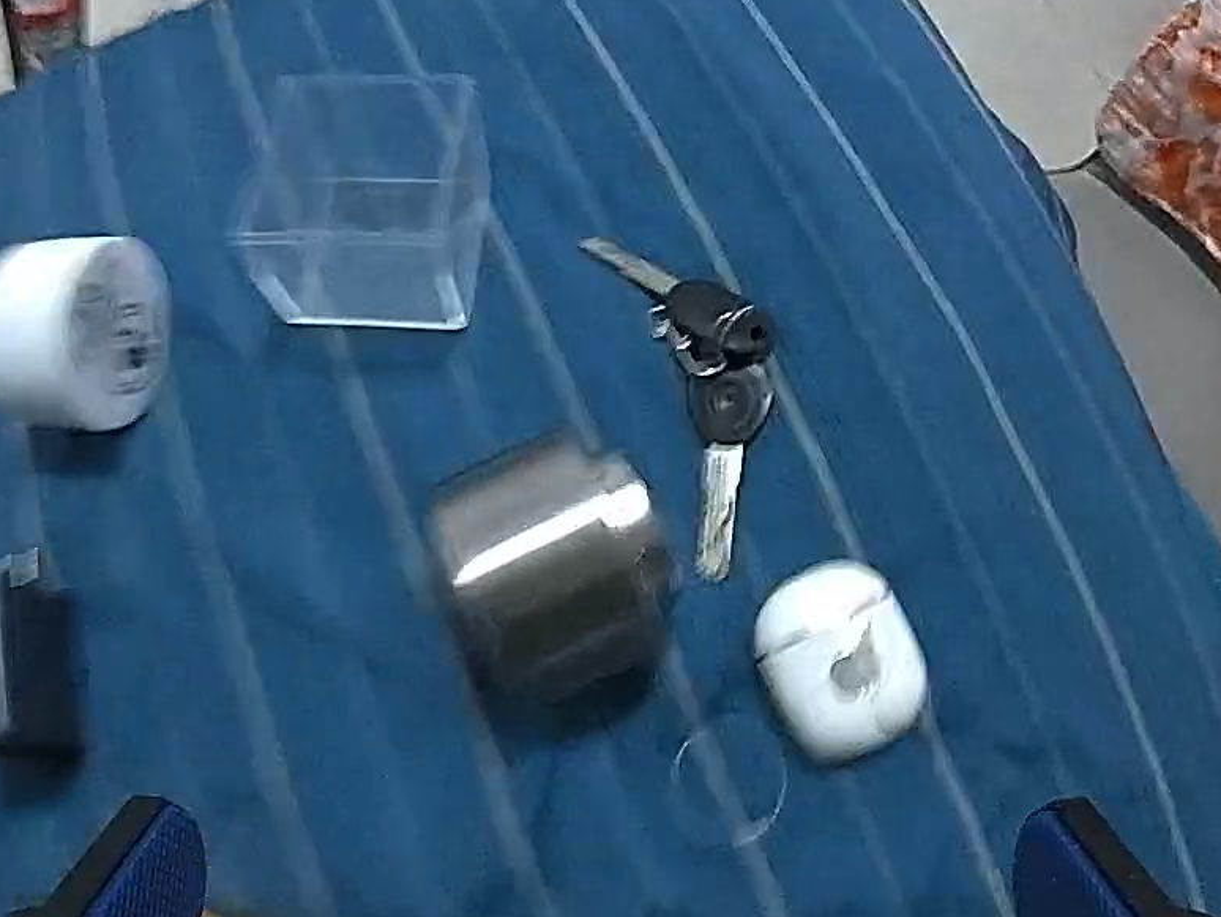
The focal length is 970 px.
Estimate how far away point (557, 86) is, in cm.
34.3
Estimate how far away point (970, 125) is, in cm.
33.6
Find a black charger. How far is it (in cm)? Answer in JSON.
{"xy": [5, 663], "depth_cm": 25.4}
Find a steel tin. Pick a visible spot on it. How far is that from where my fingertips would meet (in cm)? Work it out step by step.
Where the fingertips would meet: at (613, 794), depth ≈ 12.9 cm
Steel tin: at (554, 568), depth ≈ 24.5 cm
Forward = object depth − fingertip depth = 24.5 − 12.9 = 11.6 cm
Right of the fingertips ≈ -1.4 cm
Down from the fingertips ≈ -2.6 cm
Straight-line distance = √(forward² + right² + down²) = √(11.6² + (-1.4)² + (-2.6)²) = 12.0 cm
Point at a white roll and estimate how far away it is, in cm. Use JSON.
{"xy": [73, 340], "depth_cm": 27.3}
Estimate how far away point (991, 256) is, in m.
0.32
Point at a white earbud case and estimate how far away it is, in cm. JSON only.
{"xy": [841, 663], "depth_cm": 27.8}
